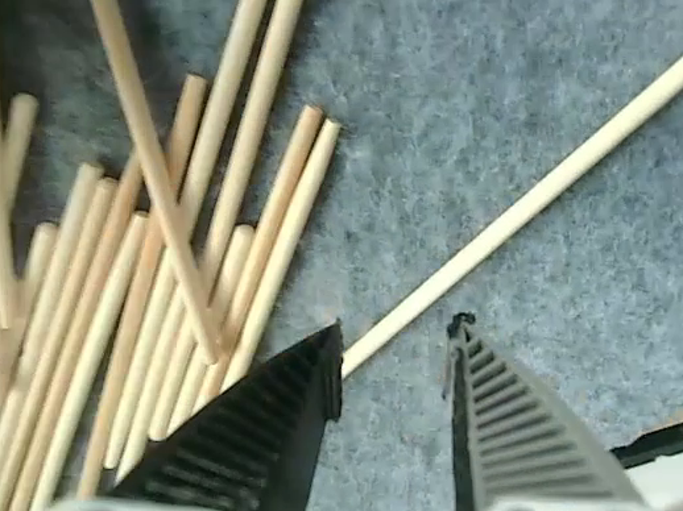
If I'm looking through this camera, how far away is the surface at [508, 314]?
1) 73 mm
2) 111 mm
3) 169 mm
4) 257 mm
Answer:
3
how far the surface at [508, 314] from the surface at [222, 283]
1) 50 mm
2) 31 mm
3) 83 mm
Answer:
3
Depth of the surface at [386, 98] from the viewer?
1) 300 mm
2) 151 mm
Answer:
2
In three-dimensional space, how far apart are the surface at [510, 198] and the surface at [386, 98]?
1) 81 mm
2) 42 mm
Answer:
2
